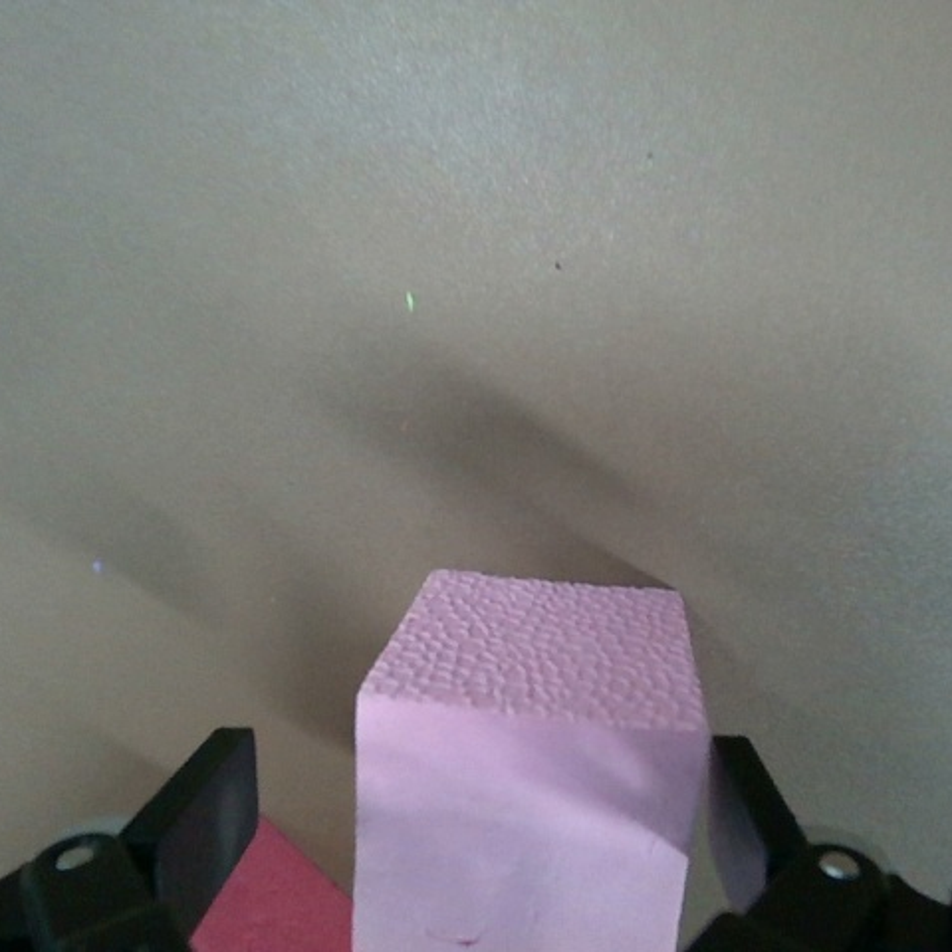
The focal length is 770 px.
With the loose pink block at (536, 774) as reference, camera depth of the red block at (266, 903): farther.
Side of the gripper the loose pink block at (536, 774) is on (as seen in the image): right
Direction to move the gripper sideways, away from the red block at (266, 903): right.
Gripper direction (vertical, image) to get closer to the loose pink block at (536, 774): up.
